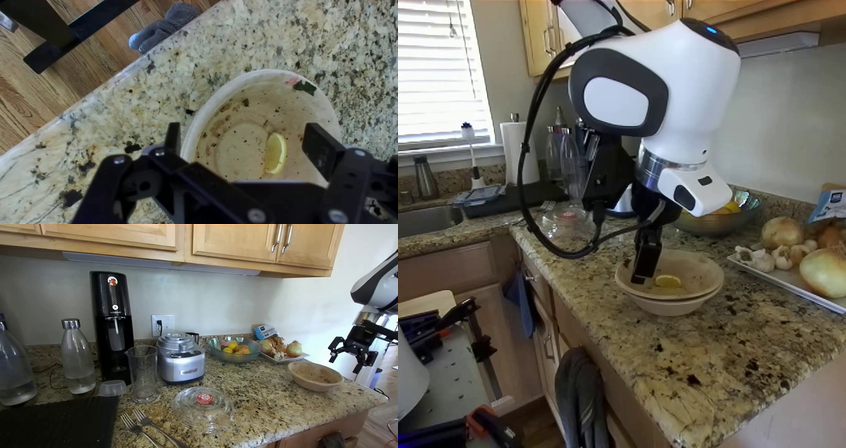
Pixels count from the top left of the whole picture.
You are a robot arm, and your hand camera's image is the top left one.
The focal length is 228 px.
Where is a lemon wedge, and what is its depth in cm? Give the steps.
Pixel: (275, 153)
Endpoints: (272, 174), (279, 133)
Span in the image = √((279 - 272)² + (174 - 133)²) = 42 px
Physical span ≈ 5.4 cm
Depth = focal length × physical span / span in the image = 228 × 5.4 / 42 = 29.3 cm
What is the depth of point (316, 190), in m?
0.091
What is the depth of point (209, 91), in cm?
27.8
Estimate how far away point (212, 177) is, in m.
0.089
